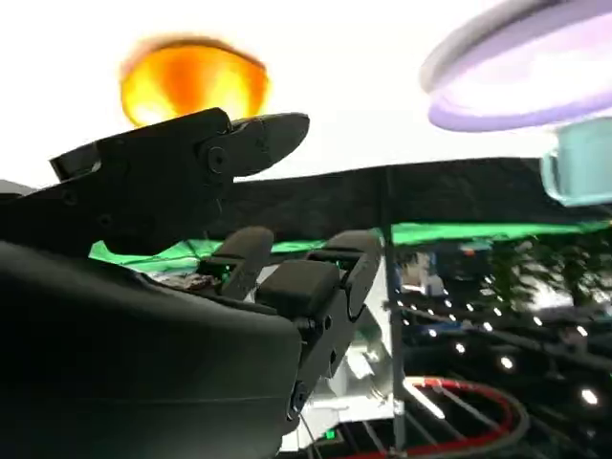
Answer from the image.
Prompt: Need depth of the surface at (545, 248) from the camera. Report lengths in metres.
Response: Roughly 3.754 metres.

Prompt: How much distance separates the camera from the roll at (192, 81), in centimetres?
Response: Around 24.3 centimetres.

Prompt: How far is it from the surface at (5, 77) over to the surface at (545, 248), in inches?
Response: It comes to 172.6 inches.

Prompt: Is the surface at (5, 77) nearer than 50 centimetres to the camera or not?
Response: yes

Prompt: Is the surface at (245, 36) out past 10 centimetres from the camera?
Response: yes

